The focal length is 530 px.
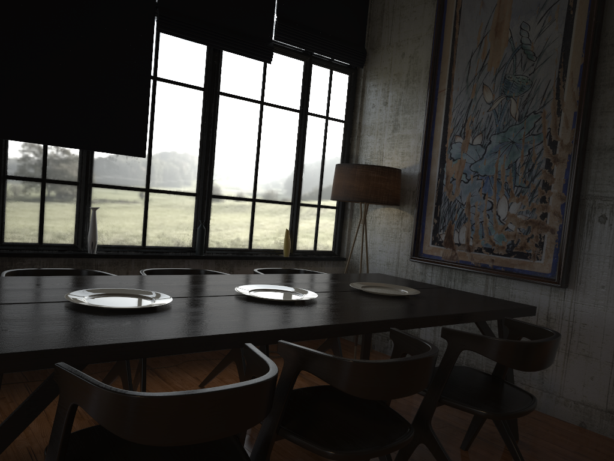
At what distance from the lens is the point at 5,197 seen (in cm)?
429

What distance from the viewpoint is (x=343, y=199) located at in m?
5.48

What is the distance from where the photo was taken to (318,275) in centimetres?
454

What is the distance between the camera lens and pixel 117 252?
16.0ft

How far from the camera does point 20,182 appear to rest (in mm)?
4344

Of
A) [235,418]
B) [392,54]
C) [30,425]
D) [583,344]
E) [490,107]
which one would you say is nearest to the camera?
[235,418]

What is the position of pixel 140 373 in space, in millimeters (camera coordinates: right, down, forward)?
(-1151, 867, 3677)

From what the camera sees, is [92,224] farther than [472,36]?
No

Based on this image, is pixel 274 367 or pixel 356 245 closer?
pixel 274 367

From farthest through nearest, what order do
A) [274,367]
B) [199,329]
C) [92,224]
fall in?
[92,224]
[199,329]
[274,367]

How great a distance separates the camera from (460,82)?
5.24 meters

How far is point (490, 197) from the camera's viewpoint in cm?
495

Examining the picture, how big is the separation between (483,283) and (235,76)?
322cm

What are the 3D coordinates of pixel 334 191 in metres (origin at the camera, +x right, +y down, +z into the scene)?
(0.29, -0.59, 5.61)

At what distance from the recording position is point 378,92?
245 inches

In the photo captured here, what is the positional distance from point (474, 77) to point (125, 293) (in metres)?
3.91

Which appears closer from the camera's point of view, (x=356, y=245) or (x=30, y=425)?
(x=30, y=425)

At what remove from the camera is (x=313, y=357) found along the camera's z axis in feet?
7.20

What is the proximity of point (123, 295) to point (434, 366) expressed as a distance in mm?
1689

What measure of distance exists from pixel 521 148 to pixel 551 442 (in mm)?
2449

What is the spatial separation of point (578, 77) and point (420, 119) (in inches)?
66.8

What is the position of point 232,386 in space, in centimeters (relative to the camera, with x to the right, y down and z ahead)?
(-24, 44, 170)

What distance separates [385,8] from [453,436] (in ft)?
15.5
